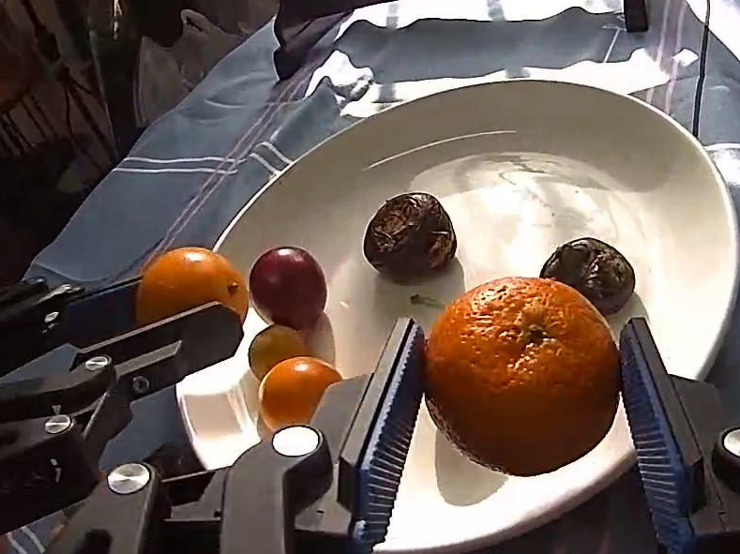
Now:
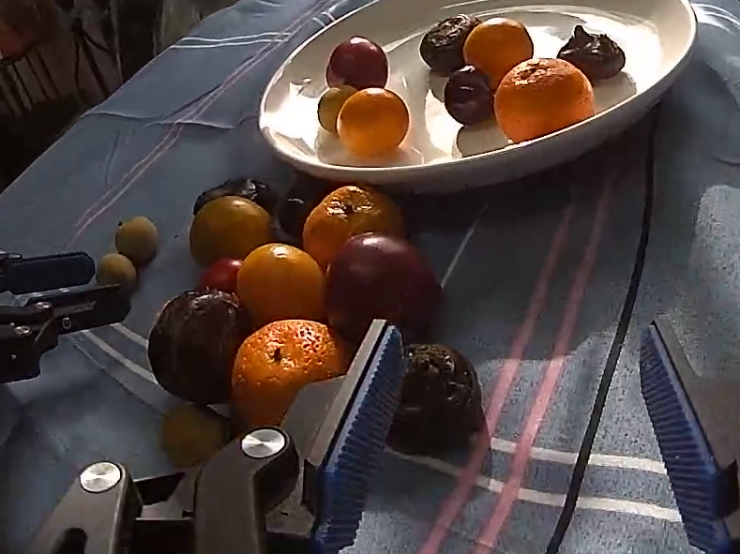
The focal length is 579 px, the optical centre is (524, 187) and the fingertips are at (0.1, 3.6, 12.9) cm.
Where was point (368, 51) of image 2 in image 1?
[296, 265]
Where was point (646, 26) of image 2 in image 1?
[662, 208]
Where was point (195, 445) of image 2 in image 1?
out of view
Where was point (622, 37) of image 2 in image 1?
[629, 231]
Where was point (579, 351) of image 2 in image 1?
out of view
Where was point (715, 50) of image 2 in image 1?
out of view
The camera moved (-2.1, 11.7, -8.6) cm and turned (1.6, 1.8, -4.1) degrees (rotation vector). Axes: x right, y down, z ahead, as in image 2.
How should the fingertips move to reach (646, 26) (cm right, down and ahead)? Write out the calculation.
Match in image 1: (662, 208)
Lens distortion: small
Corrected for the turn = (662, 208) rotated by (-1.6, -1.8, 4.1) degrees = (641, 233)
Shift in y = 233 - 26 = 207 px
Pixels from centre = 233 - 187 = 46 px
Depth = (focal length * move down - pixels from centre * move ahead) / shift = (579 * 11.7 - 46 * (-8.6)) / 207 = (6774.3 - (-395.6)) / 207 = 7169.9 / 207 = 34.6 cm
Right of the camera ≈ 7.6 cm
Down from the camera ≈ -10.1 cm
From the fingertips = (right, down, depth) - fingertips = (7.6, -10.1, 34.6) - (0.1, 3.6, 12.9) = (7.5, -13.7, 21.7) cm
If I closed now, would that point be between the fingertips? no
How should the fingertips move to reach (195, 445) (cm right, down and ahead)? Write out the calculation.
Match in image 1: out of view, so can't triangulate
Depth ≈ 15.5 cm
Right of the camera ≈ -10.9 cm
Down from the camera ≈ 8.6 cm
From the fingertips = (right, down, depth) - fingertips = (-10.9, 8.6, 15.5) - (0.1, 3.6, 12.9) = (-11.0, 5.0, 2.6) cm
If I closed now, would that point be between the fingertips? no
